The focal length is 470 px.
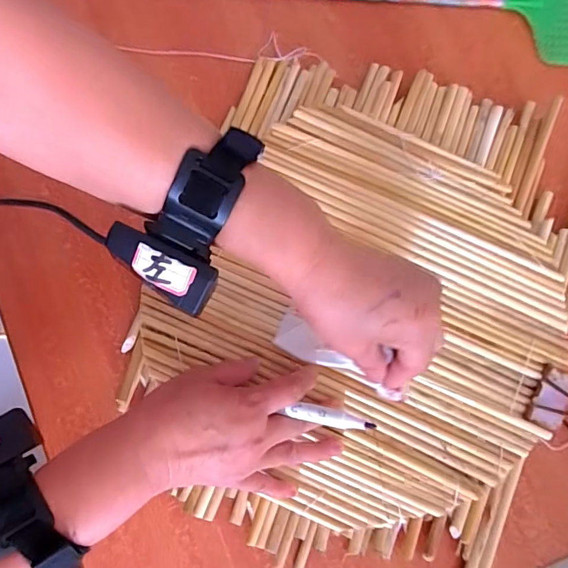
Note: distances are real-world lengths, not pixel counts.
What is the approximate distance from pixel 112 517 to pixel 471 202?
1.242 ft

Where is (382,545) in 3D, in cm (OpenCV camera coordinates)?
(7.5, 20.7, 36.0)

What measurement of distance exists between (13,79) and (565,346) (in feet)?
1.42

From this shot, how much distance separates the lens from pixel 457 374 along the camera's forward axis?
1.311ft

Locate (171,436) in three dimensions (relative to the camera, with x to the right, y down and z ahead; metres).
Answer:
(-0.074, 0.100, 0.286)

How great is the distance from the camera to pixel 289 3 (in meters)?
0.52

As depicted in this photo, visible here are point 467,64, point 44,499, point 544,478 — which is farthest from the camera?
point 467,64

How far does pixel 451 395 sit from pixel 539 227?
0.558 ft

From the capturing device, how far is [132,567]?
0.34 meters

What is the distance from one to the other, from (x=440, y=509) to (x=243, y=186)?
288mm

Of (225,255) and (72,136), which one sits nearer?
(72,136)

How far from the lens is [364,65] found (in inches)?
19.82

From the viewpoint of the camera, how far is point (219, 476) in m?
0.30

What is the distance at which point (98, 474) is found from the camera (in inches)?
10.08

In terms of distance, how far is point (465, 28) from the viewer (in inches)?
20.80

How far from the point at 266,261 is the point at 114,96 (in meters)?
0.12

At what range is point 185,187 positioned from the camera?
0.25 metres

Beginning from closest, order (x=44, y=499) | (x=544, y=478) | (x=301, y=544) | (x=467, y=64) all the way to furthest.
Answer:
(x=44, y=499) → (x=301, y=544) → (x=544, y=478) → (x=467, y=64)

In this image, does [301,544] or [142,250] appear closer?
[142,250]

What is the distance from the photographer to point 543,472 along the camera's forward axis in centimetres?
40.9

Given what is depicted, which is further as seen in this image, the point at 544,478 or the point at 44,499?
the point at 544,478

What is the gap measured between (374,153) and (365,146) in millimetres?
10

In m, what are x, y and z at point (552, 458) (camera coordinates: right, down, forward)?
(0.218, 0.149, 0.413)
